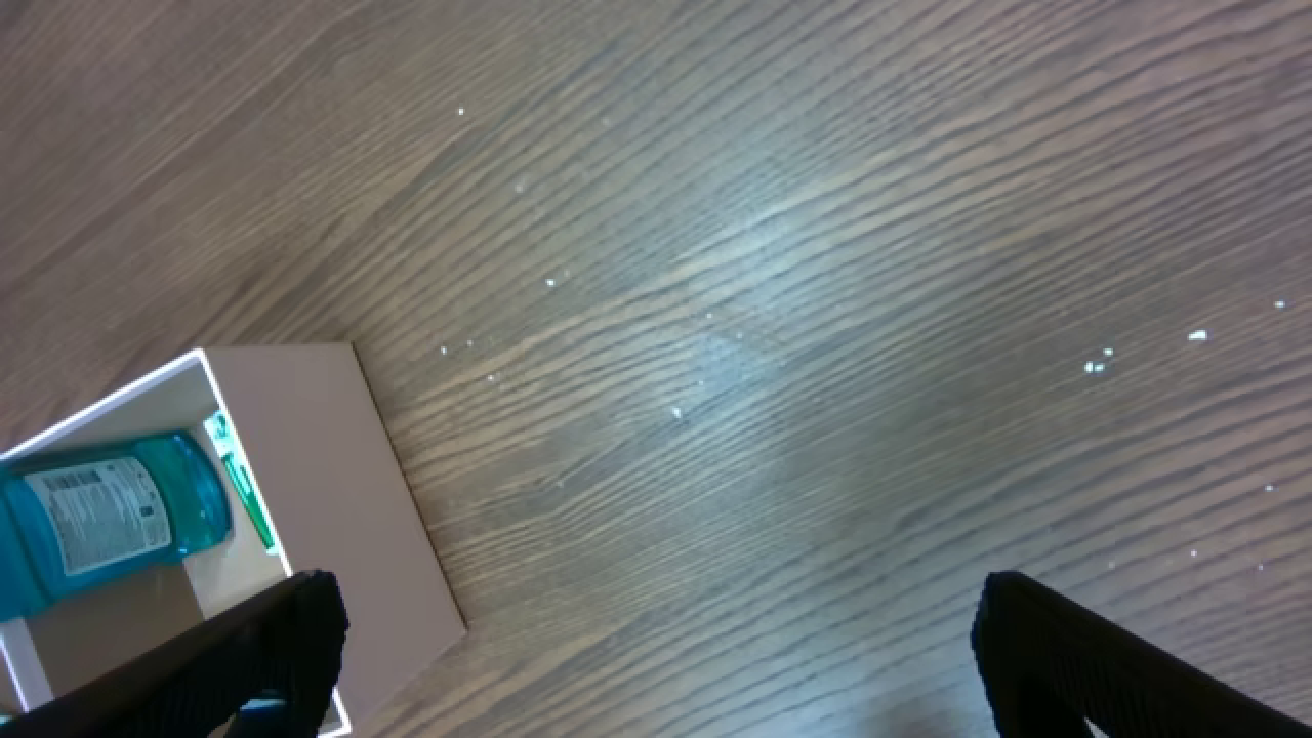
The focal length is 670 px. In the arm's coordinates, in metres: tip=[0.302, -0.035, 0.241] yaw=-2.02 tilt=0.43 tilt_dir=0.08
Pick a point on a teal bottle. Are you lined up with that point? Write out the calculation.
Teal bottle: at (111, 509)
Spot straight below the gripper: (764, 405)
Offset right in the image ~ -0.347 m
Offset up in the image ~ -0.062 m
Image right, in the arm's axes = (cos(yaw), sin(yaw)) = (cos(-2.02), sin(-2.02)) = (-0.434, -0.901)
Image up, in the arm's axes = (-sin(yaw), cos(yaw)) = (0.901, -0.434)
Move = offset right * image right + offset up * image up = -0.347 * (-0.434, -0.901) + (-0.062) * (0.901, -0.434) = (0.095, 0.340) m
Target = tip + move = (0.302, -0.035) + (0.095, 0.340) = (0.397, 0.305) m
Distance to move = sqrt(0.095**2 + 0.340**2) = 0.353 m
Lined up (within 0.02 m)? 0.353 >= 0.02, so no
